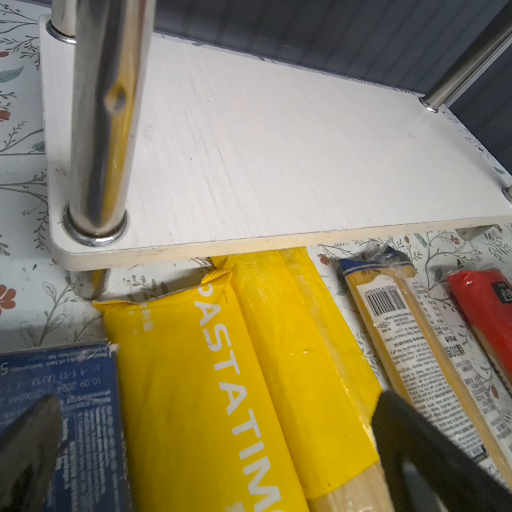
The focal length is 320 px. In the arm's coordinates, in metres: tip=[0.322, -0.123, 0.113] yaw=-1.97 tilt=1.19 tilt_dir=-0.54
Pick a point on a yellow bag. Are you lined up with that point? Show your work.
Yellow bag: pixel (209, 455)
Going straight down, the gripper lands at: (163, 446)
Gap right in the picture ~ 0.022 m
Gap up in the picture ~ -0.003 m
Picture right, in the arm's axes = (cos(yaw), sin(yaw)) = (cos(-1.97), sin(-1.97)) = (-0.389, -0.921)
Picture up, in the arm's axes = (-sin(yaw), cos(yaw)) = (0.921, -0.389)
Move = gap right * picture right + gap up * picture up = 0.022 * (-0.389, -0.921) + (-0.003) * (0.921, -0.389) = (-0.011, -0.019) m
Target = tip + move = (0.322, -0.123) + (-0.011, -0.019) = (0.311, -0.142) m
Length of the move = sqrt((-0.011)**2 + (-0.019)**2) = 0.022 m
Lined up (within 0.02 m)? 0.022 >= 0.02, so no
